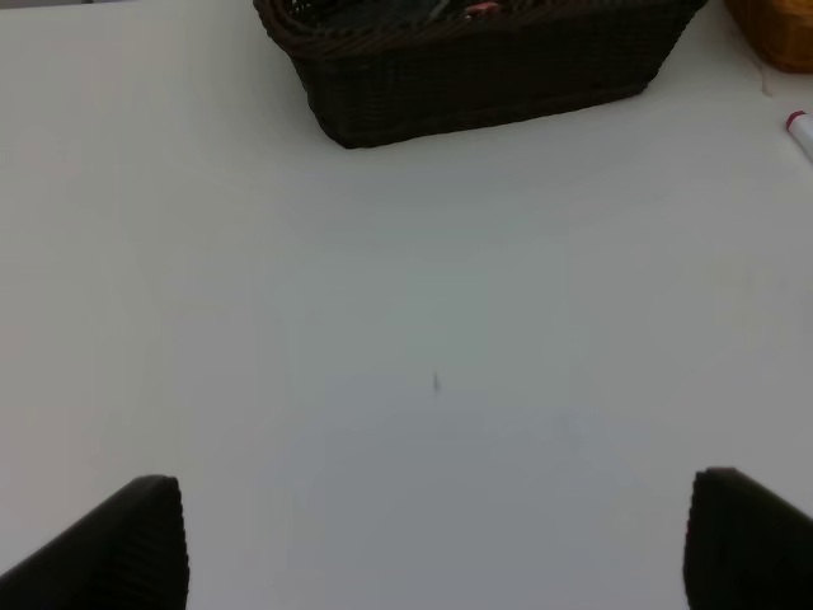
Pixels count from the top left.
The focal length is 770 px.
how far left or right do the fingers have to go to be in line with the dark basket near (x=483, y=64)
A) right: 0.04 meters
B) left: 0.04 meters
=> A
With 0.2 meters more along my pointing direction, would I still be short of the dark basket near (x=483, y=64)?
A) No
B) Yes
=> B
